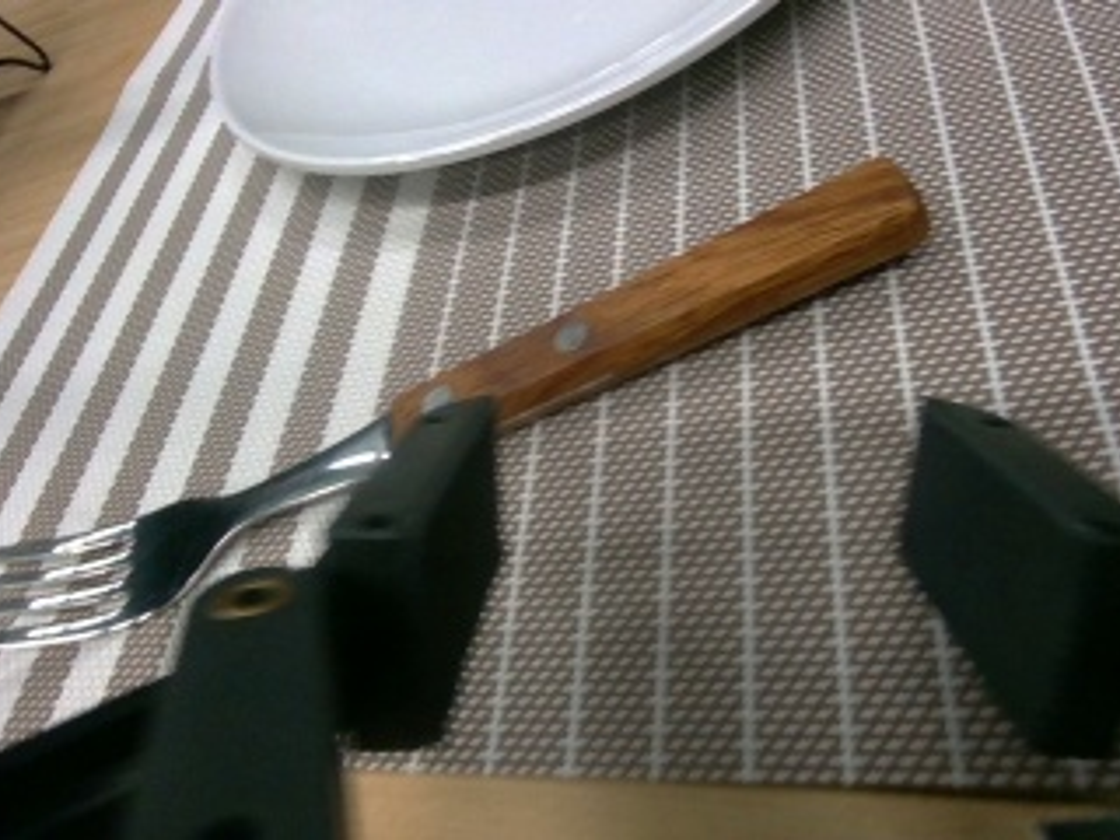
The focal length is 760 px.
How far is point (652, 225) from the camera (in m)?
0.153
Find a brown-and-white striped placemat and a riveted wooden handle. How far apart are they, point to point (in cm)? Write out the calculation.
Brown-and-white striped placemat: pixel (715, 645), depth ≈ 10.8 cm
Riveted wooden handle: pixel (855, 222), depth ≈ 12.4 cm
Difference across the image ≈ 6.9 cm
Depth difference = 12.4 - 10.8 = 1.6 cm
Distance = √(difference across the image² + depth difference²) = √(6.9² + 1.6²) = 7.1 cm
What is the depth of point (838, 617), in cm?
10.5
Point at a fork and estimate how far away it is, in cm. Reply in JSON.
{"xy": [75, 586], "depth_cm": 15.7}
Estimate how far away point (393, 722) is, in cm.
7.4
